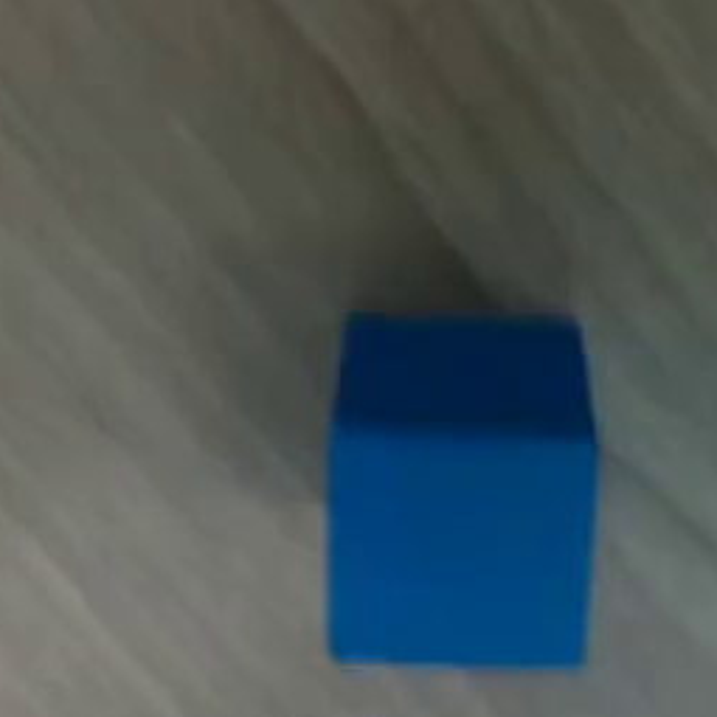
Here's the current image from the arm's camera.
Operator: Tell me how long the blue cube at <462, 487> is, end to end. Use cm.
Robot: approx. 3.5 centimetres
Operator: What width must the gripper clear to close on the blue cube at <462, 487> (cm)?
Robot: approx. 2.5 centimetres
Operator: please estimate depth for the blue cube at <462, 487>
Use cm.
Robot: approx. 15.9 centimetres
